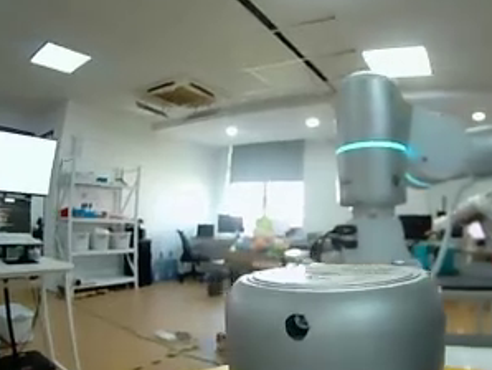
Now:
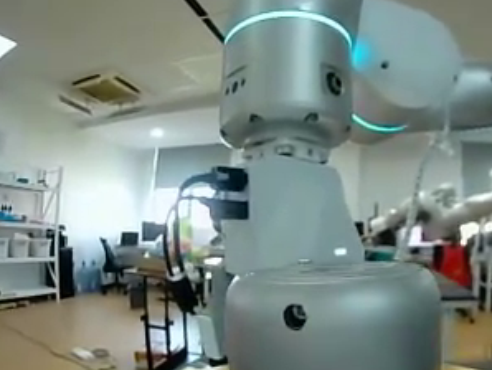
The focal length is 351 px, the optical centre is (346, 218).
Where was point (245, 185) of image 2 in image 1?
[356, 232]
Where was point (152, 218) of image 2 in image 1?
[228, 211]
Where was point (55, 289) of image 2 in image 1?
[133, 278]
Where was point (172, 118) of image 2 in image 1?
[246, 118]
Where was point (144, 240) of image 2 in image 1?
[220, 231]
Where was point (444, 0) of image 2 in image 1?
out of view
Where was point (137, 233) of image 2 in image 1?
[213, 225]
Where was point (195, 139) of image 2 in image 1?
[269, 136]
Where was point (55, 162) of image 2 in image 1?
[132, 162]
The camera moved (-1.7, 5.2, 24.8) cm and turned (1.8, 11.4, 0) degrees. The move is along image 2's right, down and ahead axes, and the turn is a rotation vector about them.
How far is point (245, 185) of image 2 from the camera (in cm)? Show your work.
Same point in image 1: (356, 232)
Lens distortion: small
Without the rotation = (356, 232) rotated by (-1.8, -11.4, 0) degrees = (286, 243)
Disparity in y = 243 - 185 = 58 px
Pixels from centre = 243 - 218 = 25 px
Depth = (focal length * move down - pixels from centre * move ahead) / disparity = (351 * 5.2 - 25 * 24.8) / 58 = (1825.2 - 620) / 58 = 1205.2 / 58 = 20.8 cm
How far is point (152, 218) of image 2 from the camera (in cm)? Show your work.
Same point in image 1: (228, 211)
Lens distortion: too large to triangulate
Depth by eye ~ 473.9 cm
